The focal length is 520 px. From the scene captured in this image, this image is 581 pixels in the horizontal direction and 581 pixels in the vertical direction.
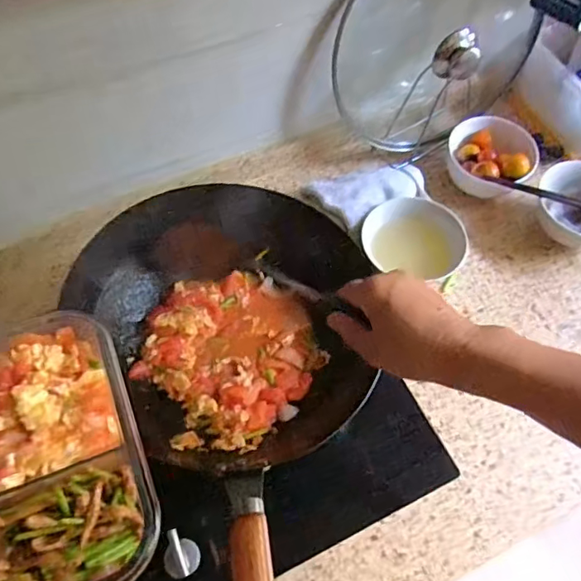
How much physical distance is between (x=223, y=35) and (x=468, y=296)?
0.475 metres

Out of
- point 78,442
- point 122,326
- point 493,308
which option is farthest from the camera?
point 493,308

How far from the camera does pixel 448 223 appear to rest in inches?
26.72

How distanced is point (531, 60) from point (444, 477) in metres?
0.621

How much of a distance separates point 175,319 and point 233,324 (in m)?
0.068

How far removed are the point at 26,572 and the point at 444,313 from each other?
0.317 m

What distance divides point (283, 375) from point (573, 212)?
1.564 ft

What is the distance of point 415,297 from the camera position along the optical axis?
39.3cm

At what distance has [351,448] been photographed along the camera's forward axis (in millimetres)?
639

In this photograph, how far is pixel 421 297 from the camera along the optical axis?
0.393m

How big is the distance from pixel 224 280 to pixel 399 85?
413 mm

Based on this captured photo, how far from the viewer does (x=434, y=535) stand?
56.9cm

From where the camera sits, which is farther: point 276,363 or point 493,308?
point 493,308

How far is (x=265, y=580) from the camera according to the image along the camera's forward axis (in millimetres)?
394

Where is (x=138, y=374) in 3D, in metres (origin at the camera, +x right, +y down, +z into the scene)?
(-0.159, 0.088, 0.543)

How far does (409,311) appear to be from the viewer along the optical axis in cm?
38.6

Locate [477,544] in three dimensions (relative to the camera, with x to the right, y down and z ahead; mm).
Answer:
(202, 276, 565)

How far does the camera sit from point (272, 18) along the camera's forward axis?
67.3cm

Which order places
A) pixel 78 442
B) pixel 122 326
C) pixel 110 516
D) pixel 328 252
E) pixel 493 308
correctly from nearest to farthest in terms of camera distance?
pixel 110 516 → pixel 78 442 → pixel 122 326 → pixel 328 252 → pixel 493 308

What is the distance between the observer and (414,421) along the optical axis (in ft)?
2.055

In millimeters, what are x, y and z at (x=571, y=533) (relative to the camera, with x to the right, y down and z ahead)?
(681, 589, 1269)

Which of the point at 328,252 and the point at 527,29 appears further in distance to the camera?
the point at 527,29

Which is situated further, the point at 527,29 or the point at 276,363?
the point at 527,29
